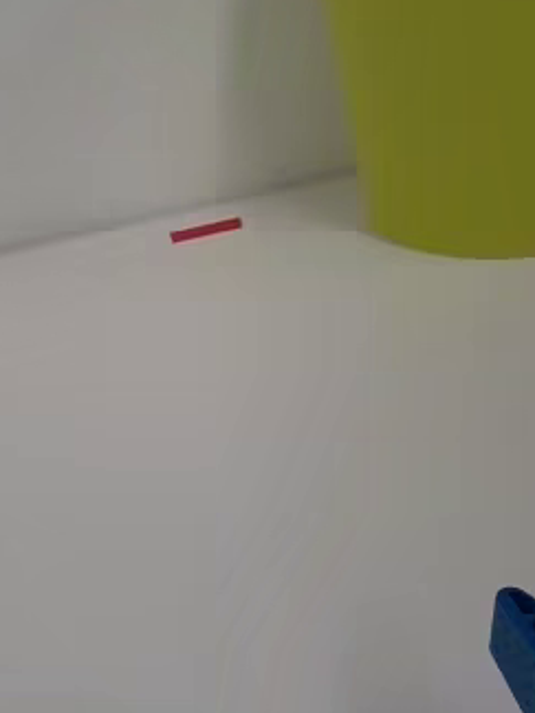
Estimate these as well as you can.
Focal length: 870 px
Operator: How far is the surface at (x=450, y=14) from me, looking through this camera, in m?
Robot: Maybe 0.388 m.
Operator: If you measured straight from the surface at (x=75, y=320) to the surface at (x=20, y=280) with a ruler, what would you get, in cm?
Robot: I'd say 8.4 cm.
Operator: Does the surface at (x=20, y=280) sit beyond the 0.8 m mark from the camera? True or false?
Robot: false
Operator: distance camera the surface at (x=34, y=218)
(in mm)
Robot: Depth: 573 mm.
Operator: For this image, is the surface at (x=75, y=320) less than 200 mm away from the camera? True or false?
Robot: false
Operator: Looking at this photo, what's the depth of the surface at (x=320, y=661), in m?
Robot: Depth: 0.246 m.
